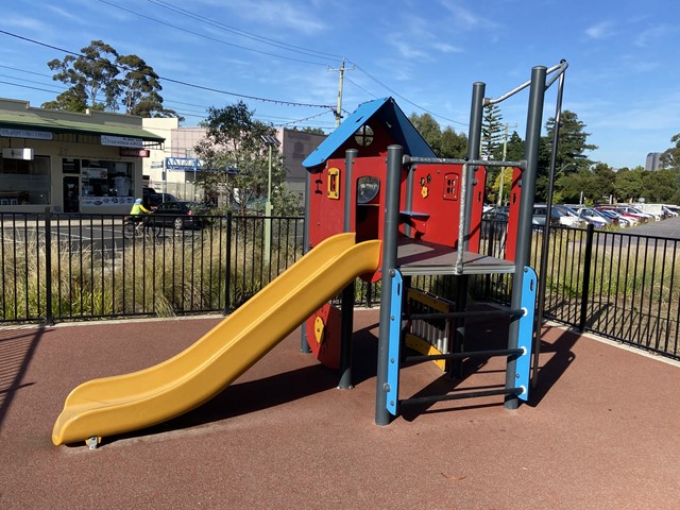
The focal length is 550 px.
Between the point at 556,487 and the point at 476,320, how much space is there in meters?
4.73

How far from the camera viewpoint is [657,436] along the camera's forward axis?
4.35 metres

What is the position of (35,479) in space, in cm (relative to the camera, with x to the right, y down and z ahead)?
(-187, 138, 338)

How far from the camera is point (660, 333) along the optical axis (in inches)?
289

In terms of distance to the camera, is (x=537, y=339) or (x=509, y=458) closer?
(x=509, y=458)

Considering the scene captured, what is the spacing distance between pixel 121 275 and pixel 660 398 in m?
6.81

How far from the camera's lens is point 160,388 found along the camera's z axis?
4152mm

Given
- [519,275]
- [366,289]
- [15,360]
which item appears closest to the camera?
[519,275]

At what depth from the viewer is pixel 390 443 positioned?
406cm

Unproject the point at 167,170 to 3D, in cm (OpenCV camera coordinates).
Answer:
(-1410, -690, 4497)

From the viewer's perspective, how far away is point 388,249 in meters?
4.21

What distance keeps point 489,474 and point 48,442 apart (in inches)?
120

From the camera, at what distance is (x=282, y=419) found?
443cm

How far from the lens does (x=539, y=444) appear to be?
4133 millimetres

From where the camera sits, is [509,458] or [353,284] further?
[353,284]

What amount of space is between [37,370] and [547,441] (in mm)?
4603

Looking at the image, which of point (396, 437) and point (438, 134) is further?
point (438, 134)

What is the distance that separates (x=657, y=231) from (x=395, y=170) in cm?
3405

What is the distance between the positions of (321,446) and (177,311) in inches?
167

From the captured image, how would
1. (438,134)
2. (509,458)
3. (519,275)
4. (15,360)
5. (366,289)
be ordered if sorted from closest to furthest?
(509,458) < (519,275) < (15,360) < (366,289) < (438,134)

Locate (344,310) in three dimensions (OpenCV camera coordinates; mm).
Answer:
(45, 520, 5129)

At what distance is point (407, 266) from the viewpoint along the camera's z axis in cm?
426

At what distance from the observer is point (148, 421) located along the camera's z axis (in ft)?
13.0
